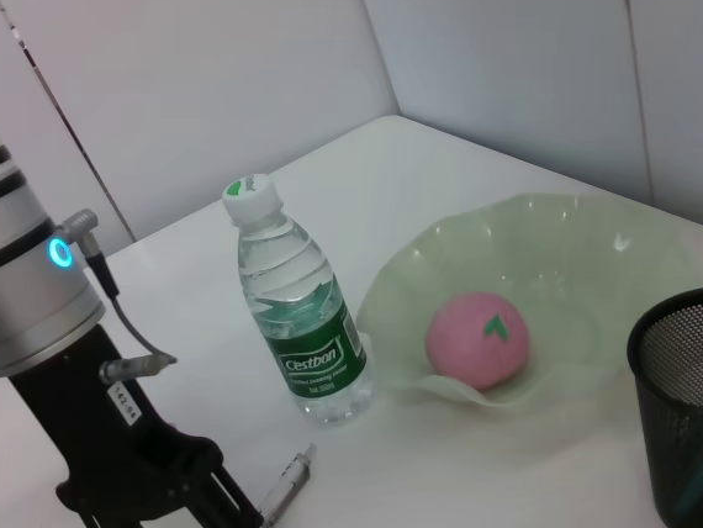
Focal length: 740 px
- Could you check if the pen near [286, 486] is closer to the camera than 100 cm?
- Yes
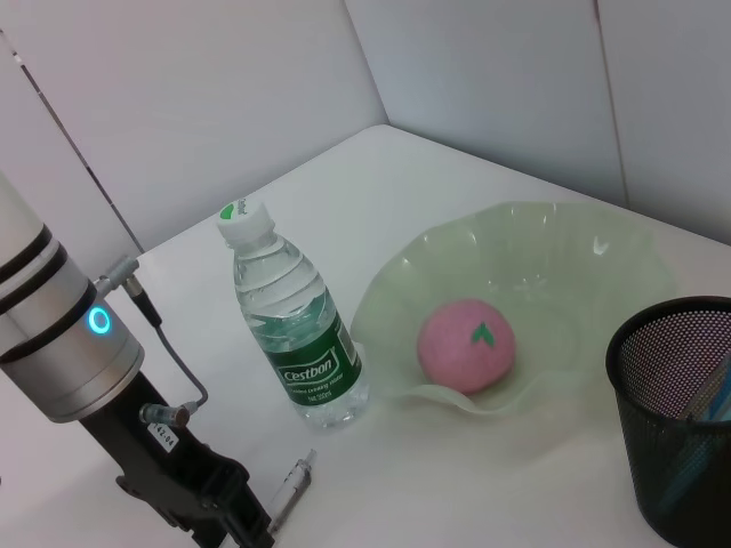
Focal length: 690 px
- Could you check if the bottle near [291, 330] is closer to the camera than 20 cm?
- No
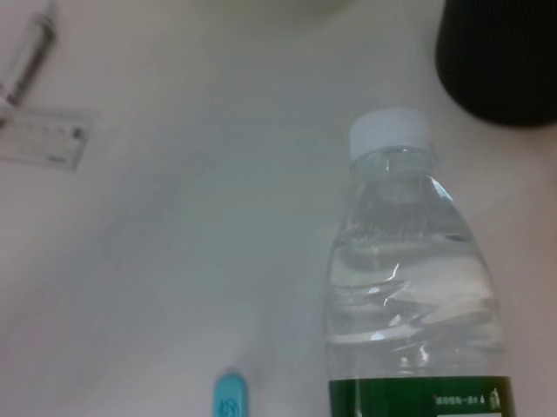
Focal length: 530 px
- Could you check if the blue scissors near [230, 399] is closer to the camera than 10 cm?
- No
